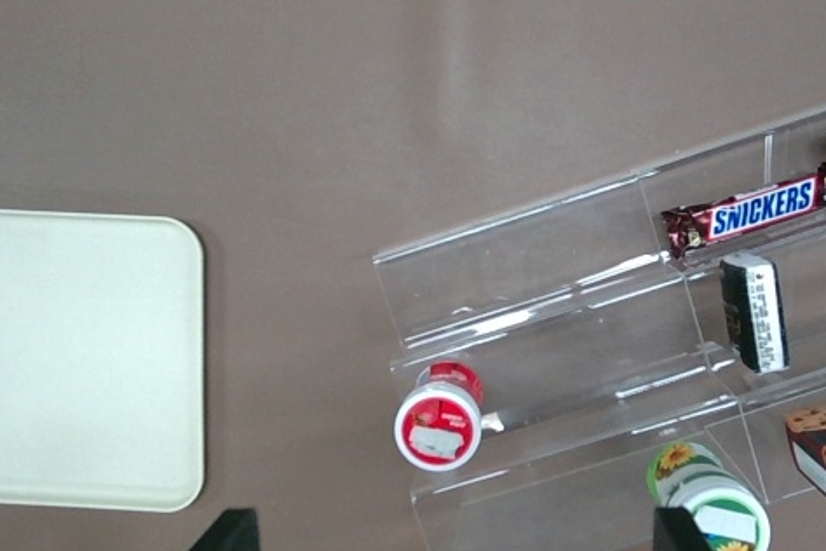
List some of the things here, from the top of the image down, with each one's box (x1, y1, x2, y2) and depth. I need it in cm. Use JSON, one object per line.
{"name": "small black box", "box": [720, 253, 789, 373], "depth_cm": 43.4}
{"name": "white bottle red lid", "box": [394, 363, 483, 471], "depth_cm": 42.0}

